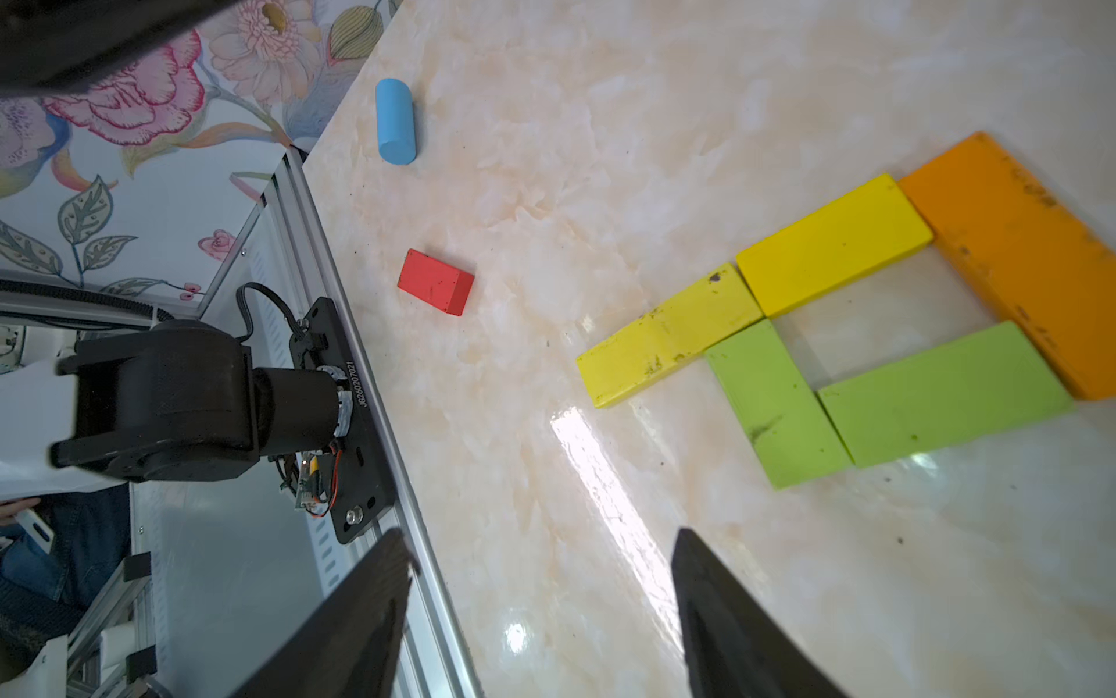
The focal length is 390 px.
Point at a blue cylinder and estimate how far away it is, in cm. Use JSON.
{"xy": [393, 93], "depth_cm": 32.1}
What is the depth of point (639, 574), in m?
0.195
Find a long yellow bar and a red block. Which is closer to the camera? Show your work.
Long yellow bar: pixel (715, 309), depth ≈ 17.9 cm
Red block: pixel (436, 282), depth ≈ 27.9 cm
Depths: 17.9 < 27.9
Answer: long yellow bar
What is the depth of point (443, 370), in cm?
28.5
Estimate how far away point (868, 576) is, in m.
0.151
